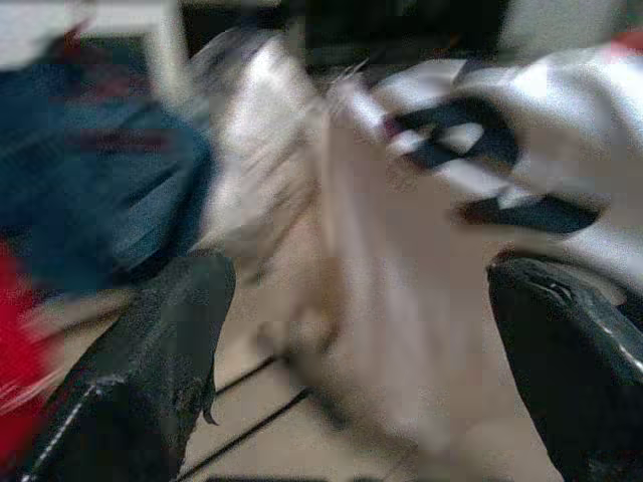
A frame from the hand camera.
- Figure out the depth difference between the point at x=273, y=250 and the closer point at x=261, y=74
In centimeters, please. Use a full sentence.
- Measured from the camera, the point at x=273, y=250 sits behind the point at x=261, y=74 by 16.3 centimeters.
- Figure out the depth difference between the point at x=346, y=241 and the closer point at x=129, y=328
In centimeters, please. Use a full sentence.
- Measured from the camera, the point at x=346, y=241 sits behind the point at x=129, y=328 by 50.9 centimeters.
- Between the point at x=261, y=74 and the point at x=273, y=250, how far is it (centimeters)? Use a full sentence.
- In the real scene, the point at x=273, y=250 and the point at x=261, y=74 are separated by 29.2 centimeters, point to point.
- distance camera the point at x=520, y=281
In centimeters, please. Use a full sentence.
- The point at x=520, y=281 lies at roughly 8.4 centimeters from the camera.
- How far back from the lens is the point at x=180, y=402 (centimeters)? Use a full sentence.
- The point at x=180, y=402 sits 6.7 centimeters from the camera.
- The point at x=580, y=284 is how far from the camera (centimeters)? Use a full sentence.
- The z-distance from the camera to the point at x=580, y=284 is 7.5 centimeters.
